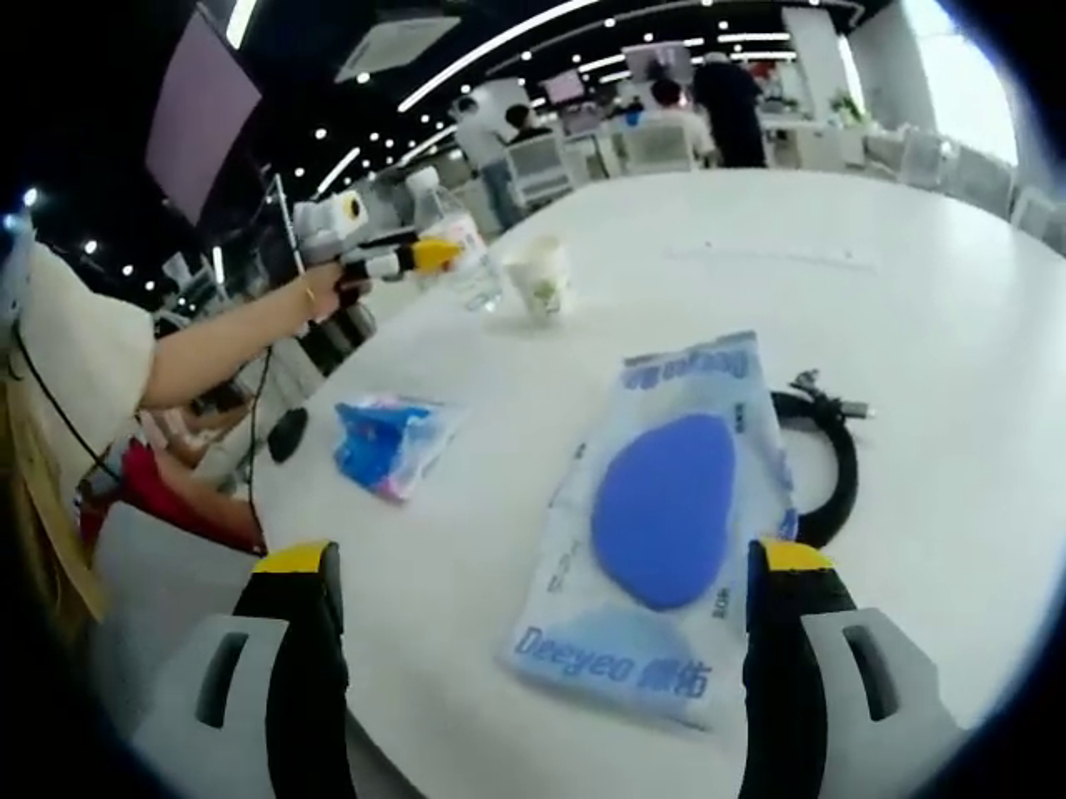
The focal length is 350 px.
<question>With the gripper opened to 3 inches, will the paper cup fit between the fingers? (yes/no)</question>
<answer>Yes</answer>
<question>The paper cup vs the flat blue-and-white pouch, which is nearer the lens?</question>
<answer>The flat blue-and-white pouch</answer>
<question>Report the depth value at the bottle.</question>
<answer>Roughly 13.4 inches</answer>
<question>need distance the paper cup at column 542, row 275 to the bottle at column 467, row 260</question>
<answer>Roughly 3.1 inches</answer>
